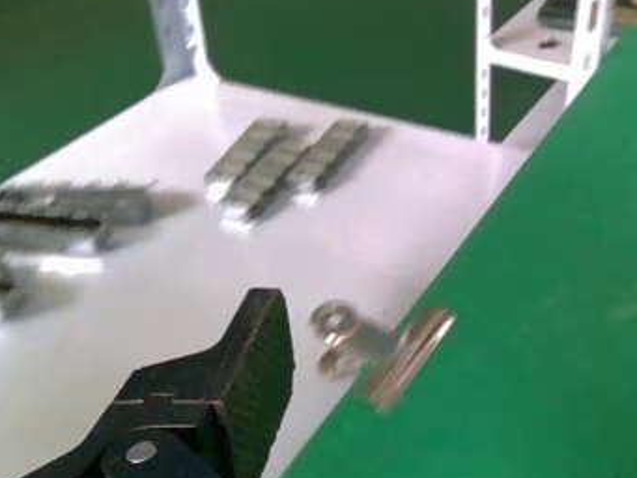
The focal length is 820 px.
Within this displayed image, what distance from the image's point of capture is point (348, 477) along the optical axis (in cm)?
36.5

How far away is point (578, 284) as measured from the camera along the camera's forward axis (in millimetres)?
461

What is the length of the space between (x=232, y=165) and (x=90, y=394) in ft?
0.789

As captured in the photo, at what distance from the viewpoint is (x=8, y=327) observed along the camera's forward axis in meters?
0.644

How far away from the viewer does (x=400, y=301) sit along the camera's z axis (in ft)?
1.976

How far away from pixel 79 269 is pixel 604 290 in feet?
1.339

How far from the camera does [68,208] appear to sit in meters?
0.707

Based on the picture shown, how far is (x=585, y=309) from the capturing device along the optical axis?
44.4 cm

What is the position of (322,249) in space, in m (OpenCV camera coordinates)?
(0.006, 0.008, 0.657)

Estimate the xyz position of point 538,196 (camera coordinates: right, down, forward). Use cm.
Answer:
(15.0, -2.9, 53.9)

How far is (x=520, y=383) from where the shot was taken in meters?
0.400

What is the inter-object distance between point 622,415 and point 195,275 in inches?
14.41

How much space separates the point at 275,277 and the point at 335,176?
0.140m

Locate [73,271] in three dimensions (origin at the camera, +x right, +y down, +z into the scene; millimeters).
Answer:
(-182, 26, 673)

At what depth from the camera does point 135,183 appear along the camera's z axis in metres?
0.758

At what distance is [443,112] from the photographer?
211.1 cm

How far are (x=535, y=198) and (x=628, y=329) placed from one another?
0.136 meters
